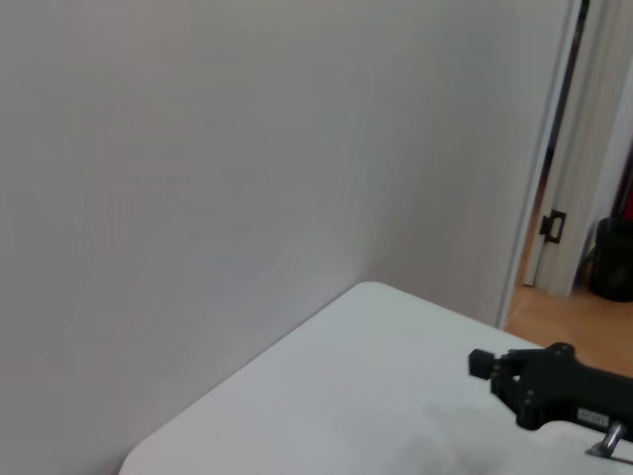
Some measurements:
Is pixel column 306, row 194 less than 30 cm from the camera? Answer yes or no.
No.
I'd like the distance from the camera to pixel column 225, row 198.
About 51.5 cm.
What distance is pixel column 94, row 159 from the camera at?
About 39.6 cm.
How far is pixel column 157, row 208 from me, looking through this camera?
About 45.5 cm.
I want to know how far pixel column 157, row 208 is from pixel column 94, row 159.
About 7.0 cm.
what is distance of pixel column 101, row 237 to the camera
About 42.1 cm.
